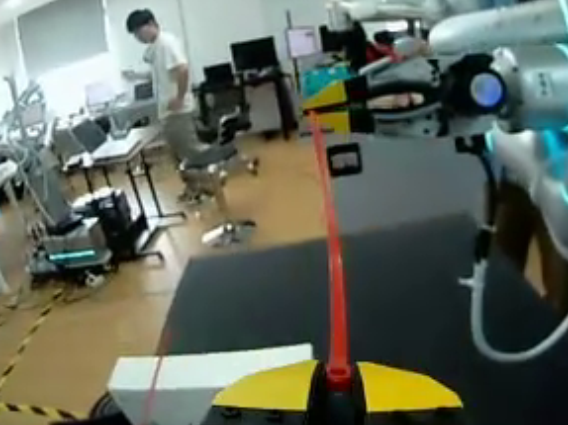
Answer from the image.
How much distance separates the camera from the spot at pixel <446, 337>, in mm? 609
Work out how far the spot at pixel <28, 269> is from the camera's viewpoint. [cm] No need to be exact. 268
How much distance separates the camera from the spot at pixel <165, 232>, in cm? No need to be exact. 314
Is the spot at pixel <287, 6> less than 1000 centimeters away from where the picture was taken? yes
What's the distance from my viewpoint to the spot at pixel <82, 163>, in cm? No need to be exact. 242
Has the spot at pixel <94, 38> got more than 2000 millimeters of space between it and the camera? yes
